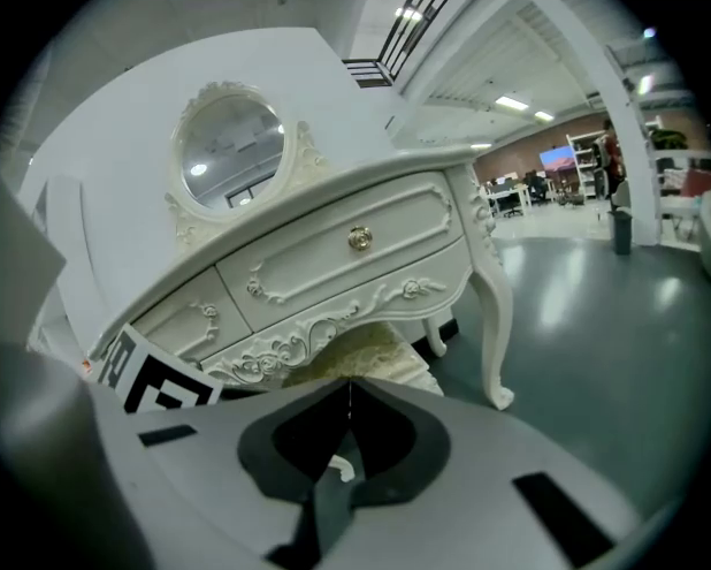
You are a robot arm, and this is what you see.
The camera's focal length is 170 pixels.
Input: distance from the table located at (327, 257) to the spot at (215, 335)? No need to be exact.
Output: 22 centimeters
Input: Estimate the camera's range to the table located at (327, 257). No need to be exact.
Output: 23 centimeters
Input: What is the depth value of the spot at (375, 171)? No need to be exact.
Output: 20 centimeters
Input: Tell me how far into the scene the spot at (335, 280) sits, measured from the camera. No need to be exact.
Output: 24 centimeters
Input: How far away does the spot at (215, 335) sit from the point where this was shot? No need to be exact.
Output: 22 centimeters
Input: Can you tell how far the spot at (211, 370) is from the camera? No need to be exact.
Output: 22 centimeters
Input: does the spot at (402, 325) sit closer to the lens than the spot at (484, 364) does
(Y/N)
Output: N
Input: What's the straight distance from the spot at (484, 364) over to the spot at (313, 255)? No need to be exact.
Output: 53 centimeters
